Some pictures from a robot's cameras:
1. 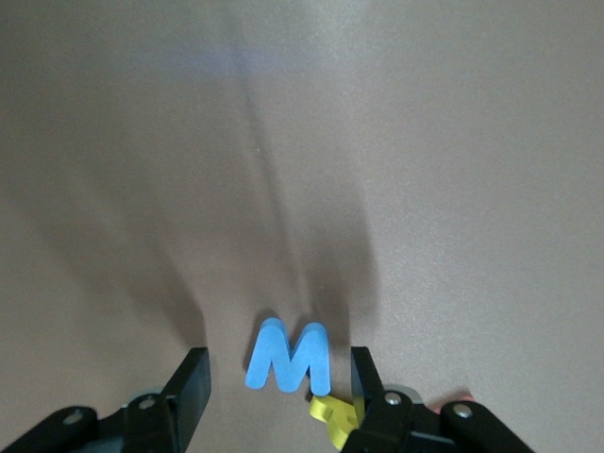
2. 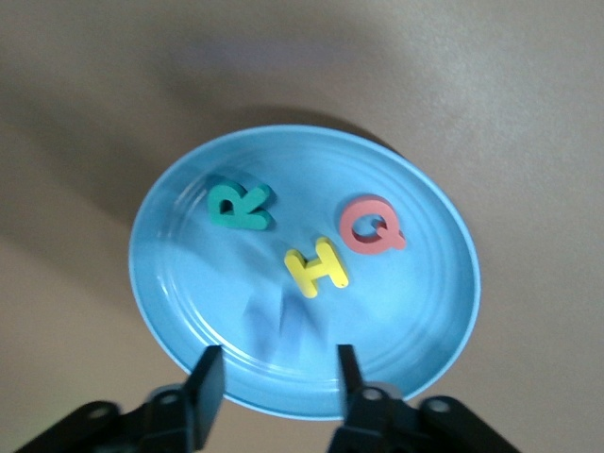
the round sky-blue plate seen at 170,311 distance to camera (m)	0.236
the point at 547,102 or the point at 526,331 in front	point at 547,102
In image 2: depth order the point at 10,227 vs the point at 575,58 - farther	point at 10,227
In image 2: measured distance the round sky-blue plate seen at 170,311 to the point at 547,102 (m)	0.240
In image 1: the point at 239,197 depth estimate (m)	0.159
